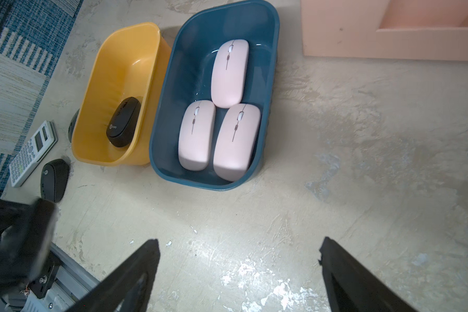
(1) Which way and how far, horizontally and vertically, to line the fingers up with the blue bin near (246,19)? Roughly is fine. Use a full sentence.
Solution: Centering the claw on the blue bin near (246,19) means moving it 0 inches right and 5 inches up.
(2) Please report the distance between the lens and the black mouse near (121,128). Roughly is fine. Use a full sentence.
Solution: The black mouse near (121,128) sits 13 inches from the camera.
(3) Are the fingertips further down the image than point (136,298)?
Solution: No.
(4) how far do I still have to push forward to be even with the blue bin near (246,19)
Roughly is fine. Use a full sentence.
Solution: Along the tool axis, the blue bin near (246,19) sits beyond the tool tip by 10 inches.
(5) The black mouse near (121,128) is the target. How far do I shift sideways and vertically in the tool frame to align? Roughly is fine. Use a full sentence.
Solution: To line the gripper up with the black mouse near (121,128) in its own frame, it should move 9 inches left and 1 inch down.
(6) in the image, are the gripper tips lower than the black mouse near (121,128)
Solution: Yes.
